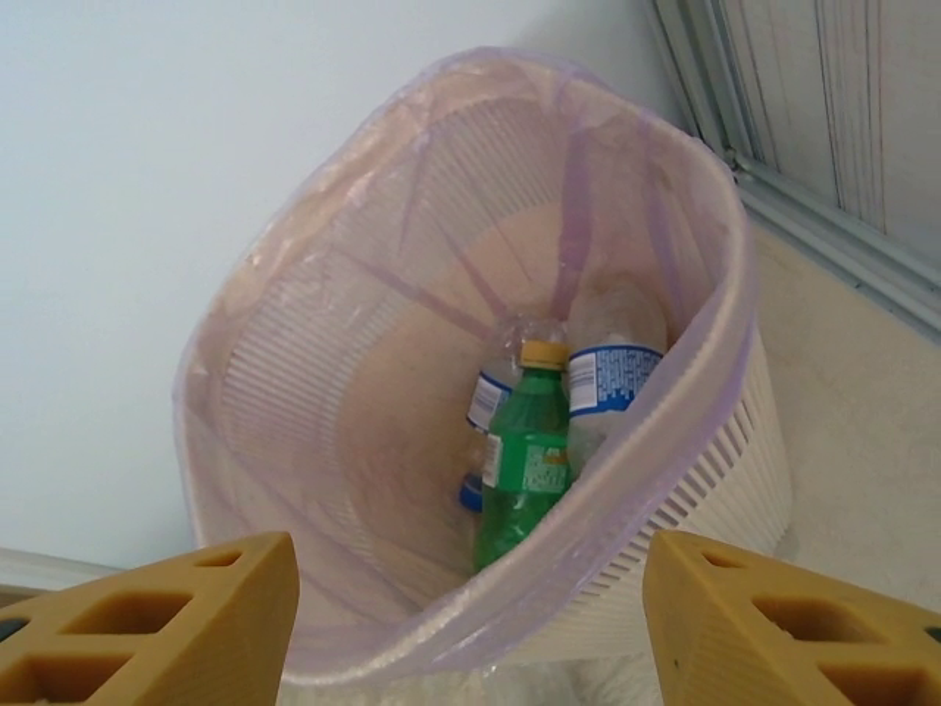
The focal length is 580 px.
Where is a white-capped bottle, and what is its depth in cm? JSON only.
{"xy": [615, 319], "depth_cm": 35.8}
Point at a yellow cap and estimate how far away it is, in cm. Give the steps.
Location: (540, 353)
Endpoints: (521, 352), (566, 357)
Apparent size = √((566 - 521)² + (357 - 352)²) = 45 px
True size ≈ 2.9 cm
Depth = focal length × true size / apparent size = 580 × 2.9 / 45 = 37.4 cm
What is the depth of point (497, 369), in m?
0.42
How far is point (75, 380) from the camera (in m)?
0.57
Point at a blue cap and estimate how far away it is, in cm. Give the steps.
Location: (468, 491)
Endpoints: (470, 472), (470, 511)
Apparent size = 511 - 472 = 39 px
True size ≈ 2.9 cm
Depth = focal length × true size / apparent size = 580 × 2.9 / 39 = 43.1 cm
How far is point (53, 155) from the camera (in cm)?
44.0
